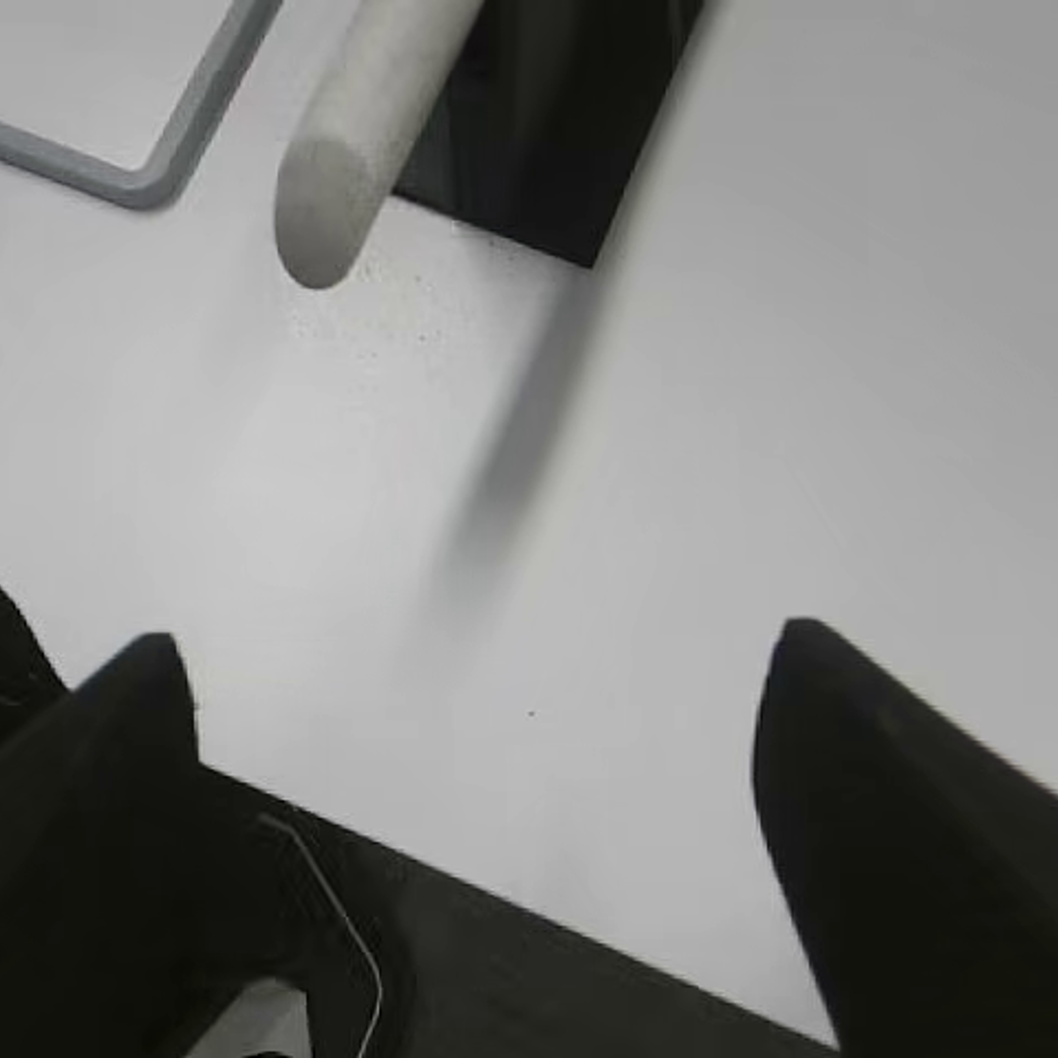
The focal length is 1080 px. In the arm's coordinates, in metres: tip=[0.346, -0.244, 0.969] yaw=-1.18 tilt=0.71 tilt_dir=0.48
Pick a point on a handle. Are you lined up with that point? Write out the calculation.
Handle: pixel (362, 122)
Where the gripper would land, going straight down: (523, 769)
Gap right in the image ≈ -0.018 m
Gap up in the image ≈ 0.092 m
Image right, in the arm's axes = (cos(yaw), sin(yaw)) = (cos(-1.18), sin(-1.18)) = (0.381, -0.925)
Image up, in the arm's axes = (-sin(yaw), cos(yaw)) = (0.925, 0.381)
Move = gap right × image right + gap up × image up = -0.018 × (0.381, -0.925) + 0.092 × (0.925, 0.381) = (0.078, 0.052) m
Target = tip + move = (0.346, -0.244) + (0.078, 0.052) = (0.424, -0.192) m
Distance to move = √(0.078² + 0.052²) = 0.094 m
Lined up (within 0.02 m)? 0.094 ≥ 0.02, so no
